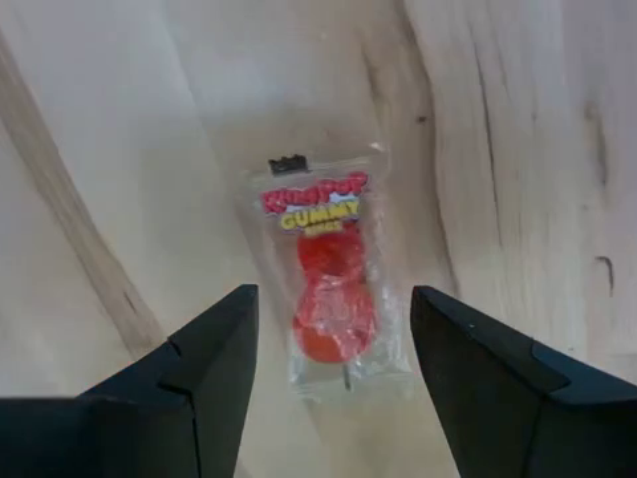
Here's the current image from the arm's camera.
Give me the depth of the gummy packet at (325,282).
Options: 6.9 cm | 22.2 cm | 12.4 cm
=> 12.4 cm
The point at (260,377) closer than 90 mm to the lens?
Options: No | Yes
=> No
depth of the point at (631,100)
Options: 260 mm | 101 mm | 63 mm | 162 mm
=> 101 mm
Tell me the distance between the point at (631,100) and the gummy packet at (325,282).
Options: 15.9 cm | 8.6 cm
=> 8.6 cm
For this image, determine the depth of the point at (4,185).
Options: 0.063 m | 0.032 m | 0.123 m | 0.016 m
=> 0.123 m
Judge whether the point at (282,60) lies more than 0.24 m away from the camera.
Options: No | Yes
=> No
